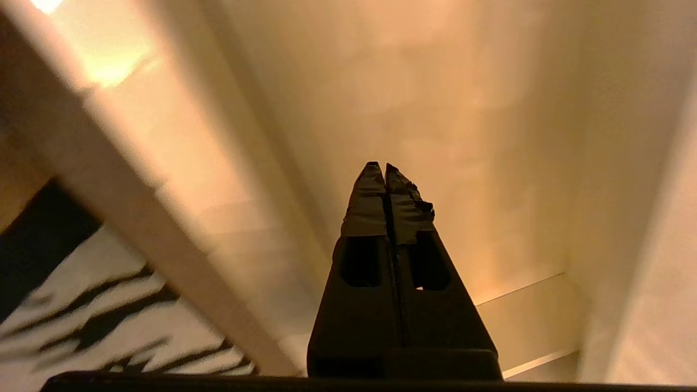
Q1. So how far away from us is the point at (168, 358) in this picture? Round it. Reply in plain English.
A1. I'd estimate 67 centimeters.

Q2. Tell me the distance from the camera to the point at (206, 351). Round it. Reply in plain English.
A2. The camera is 71 centimeters from the point at (206, 351).

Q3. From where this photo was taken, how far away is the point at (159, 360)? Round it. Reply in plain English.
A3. Its depth is about 66 centimeters.

